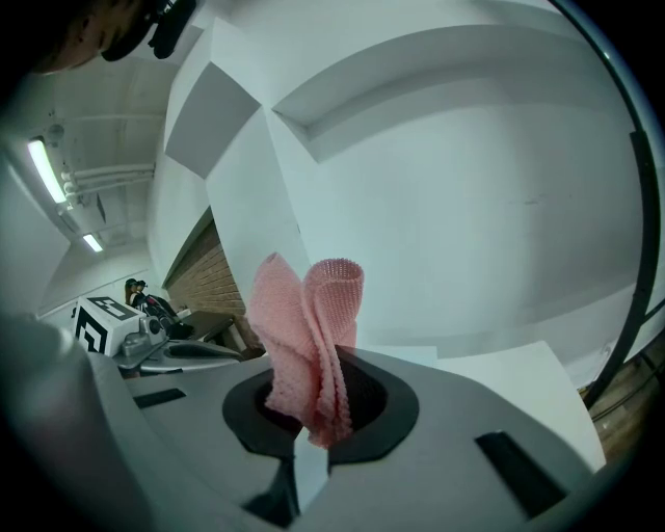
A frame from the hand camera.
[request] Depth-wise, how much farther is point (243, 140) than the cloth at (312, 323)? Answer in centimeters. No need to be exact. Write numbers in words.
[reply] twenty-five centimetres
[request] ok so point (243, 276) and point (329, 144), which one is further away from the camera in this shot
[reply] point (243, 276)
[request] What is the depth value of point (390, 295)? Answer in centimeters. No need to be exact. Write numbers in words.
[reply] forty-eight centimetres
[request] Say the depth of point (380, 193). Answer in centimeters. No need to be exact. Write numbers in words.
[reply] forty-one centimetres
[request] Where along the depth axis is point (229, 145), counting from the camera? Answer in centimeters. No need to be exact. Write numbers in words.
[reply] thirty-seven centimetres
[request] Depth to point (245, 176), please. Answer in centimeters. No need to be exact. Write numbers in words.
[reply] thirty-seven centimetres
